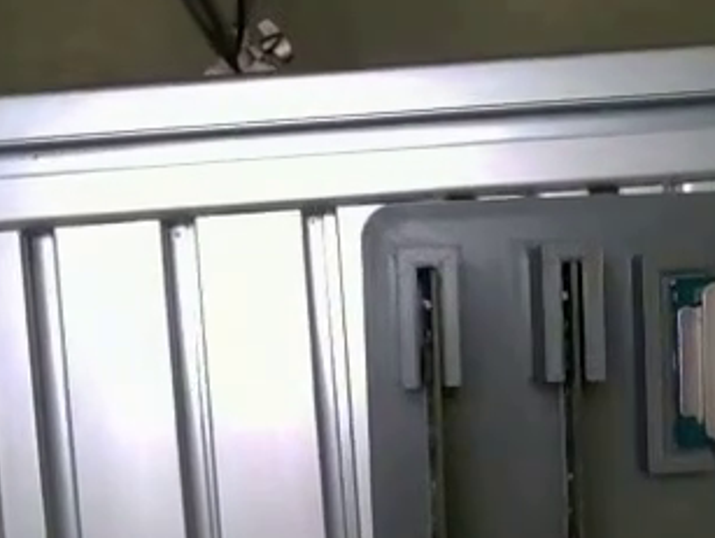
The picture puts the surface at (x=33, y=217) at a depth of 26.2 cm.
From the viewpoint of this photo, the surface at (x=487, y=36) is 116.2 cm away.
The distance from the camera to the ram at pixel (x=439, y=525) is 22.4 cm.
